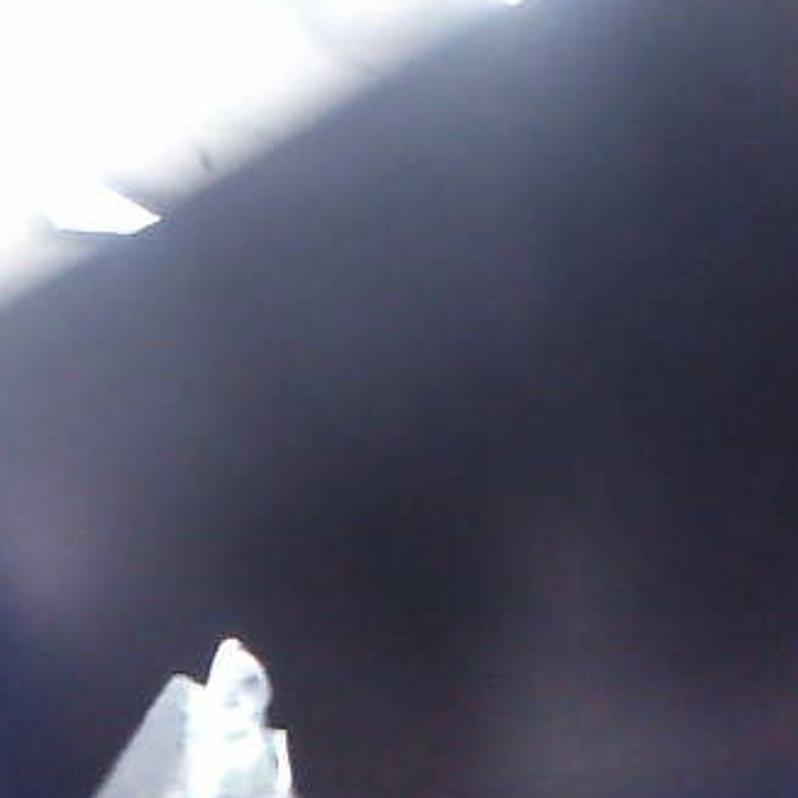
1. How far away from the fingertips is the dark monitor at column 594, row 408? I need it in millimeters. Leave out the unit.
402
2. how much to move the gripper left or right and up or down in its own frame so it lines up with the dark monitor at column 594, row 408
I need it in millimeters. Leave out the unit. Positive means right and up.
125, -222
